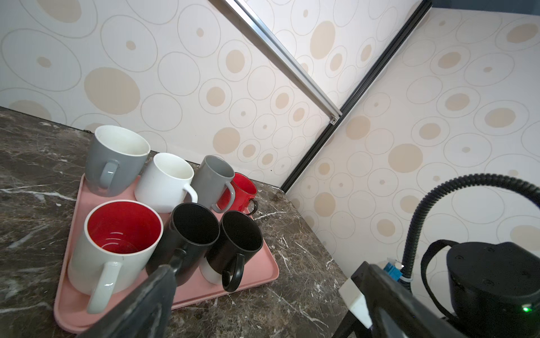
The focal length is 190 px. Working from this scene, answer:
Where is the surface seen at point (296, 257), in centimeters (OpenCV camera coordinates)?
(8.7, 24.9, 57.2)

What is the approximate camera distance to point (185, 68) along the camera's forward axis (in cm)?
50.2

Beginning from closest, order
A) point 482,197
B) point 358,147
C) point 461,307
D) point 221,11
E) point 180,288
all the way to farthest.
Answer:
point 461,307
point 180,288
point 221,11
point 482,197
point 358,147

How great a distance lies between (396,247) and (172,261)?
718 millimetres

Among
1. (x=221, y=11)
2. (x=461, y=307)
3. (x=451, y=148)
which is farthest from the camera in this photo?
(x=451, y=148)

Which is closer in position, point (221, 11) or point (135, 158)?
point (135, 158)

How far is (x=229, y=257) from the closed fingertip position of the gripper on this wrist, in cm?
24.1

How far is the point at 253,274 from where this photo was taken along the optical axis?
1.367 feet

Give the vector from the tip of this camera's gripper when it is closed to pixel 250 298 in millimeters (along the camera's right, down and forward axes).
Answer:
(-33, 186, 274)

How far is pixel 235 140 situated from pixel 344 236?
568 mm

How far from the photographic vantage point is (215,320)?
30.1 centimetres

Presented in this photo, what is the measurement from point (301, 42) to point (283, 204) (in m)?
0.566

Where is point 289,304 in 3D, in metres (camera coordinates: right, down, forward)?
(0.048, 0.280, 0.417)

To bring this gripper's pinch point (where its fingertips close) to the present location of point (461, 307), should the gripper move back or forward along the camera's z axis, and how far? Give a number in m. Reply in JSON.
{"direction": "forward", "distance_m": 0.087}

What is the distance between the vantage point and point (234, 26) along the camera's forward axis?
498 millimetres

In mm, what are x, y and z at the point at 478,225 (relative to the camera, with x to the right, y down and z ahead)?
(605, 151, 541)

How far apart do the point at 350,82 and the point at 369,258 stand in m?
0.668

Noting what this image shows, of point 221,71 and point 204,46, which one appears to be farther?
point 221,71

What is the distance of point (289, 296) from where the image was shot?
0.437 metres

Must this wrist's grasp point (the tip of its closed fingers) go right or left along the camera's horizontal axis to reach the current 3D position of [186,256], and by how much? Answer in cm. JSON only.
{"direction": "left", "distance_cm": 11.3}

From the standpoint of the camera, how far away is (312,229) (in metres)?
0.873

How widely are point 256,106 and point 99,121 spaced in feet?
1.439

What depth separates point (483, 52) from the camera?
2.003ft

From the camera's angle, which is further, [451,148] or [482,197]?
[451,148]

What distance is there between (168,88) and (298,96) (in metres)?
0.451

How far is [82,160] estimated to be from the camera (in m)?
0.373

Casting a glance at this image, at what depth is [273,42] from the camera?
1.750ft
